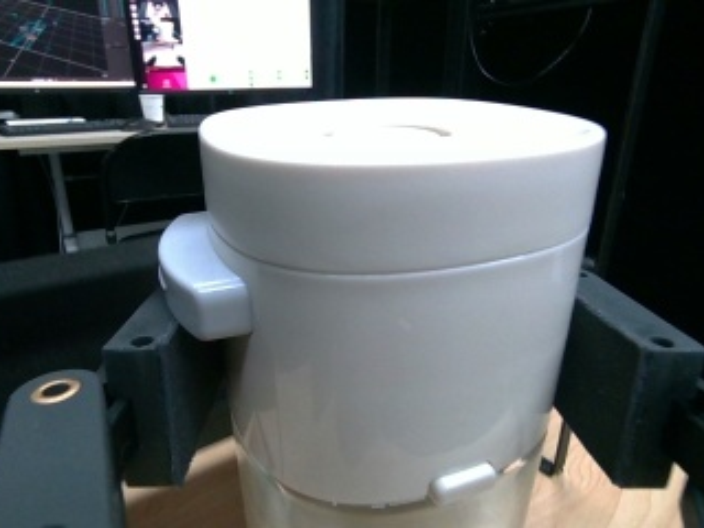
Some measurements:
With pixel <441, 333> set to zero depth, pixel <23, 135> sits at 120.8 centimetres.
The distance of pixel <401, 337> from the container at <401, 298> is about 0.6 centimetres.
Of pixel <500, 416> and pixel <64, 27>, the more remote from the camera is pixel <64, 27>.
The depth of pixel <401, 337> is 6.4 centimetres.
The distance from the camera to the container at <401, 298> is 6.2 centimetres.
The depth at pixel <410, 291> is 6.1 centimetres.
Going straight from pixel <500, 416> to pixel <23, 135> covers 156.7 centimetres.
